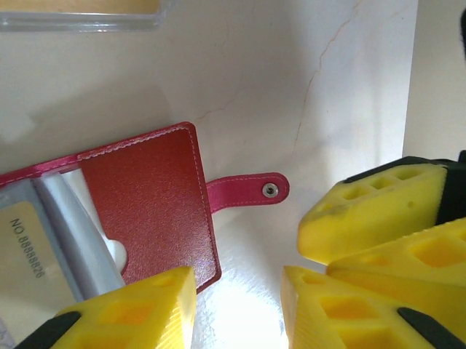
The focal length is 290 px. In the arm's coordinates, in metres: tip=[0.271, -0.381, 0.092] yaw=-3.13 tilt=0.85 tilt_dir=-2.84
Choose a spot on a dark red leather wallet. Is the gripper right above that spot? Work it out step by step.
Dark red leather wallet: pixel (151, 195)
Spot straight below the gripper: (136, 226)
Offset right in the image ~ 0.008 m
Offset up in the image ~ 0.014 m
Image right, in the arm's axes = (cos(yaw), sin(yaw)) = (cos(-3.13), sin(-3.13)) = (-1.000, -0.012)
Image up, in the arm's axes = (-sin(yaw), cos(yaw)) = (0.012, -1.000)
Move = offset right * image right + offset up * image up = 0.008 * (-1.000, -0.012) + 0.014 * (0.012, -1.000) = (-0.008, -0.014) m
New position = tip + move = (0.271, -0.381) + (-0.008, -0.014) = (0.263, -0.395) m
Distance to move = sqrt((-0.008)**2 + (-0.014)**2) = 0.016 m
Lined up (within 0.02 m)? 0.016 < 0.02, so yes
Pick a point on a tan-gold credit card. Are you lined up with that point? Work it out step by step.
Tan-gold credit card: pixel (34, 286)
Spot straight below the gripper: (136, 226)
Offset right in the image ~ -0.045 m
Offset up in the image ~ -0.007 m
Image right, in the arm's axes = (cos(yaw), sin(yaw)) = (cos(-3.13), sin(-3.13)) = (-1.000, -0.012)
Image up, in the arm's axes = (-sin(yaw), cos(yaw)) = (0.012, -1.000)
Move = offset right * image right + offset up * image up = -0.045 * (-1.000, -0.012) + (-0.007) * (0.012, -1.000) = (0.045, 0.008) m
New position = tip + move = (0.271, -0.381) + (0.045, 0.008) = (0.316, -0.373) m
Distance to move = sqrt(0.045**2 + 0.008**2) = 0.046 m
Lined up (within 0.02 m)? 0.046 >= 0.02, so no
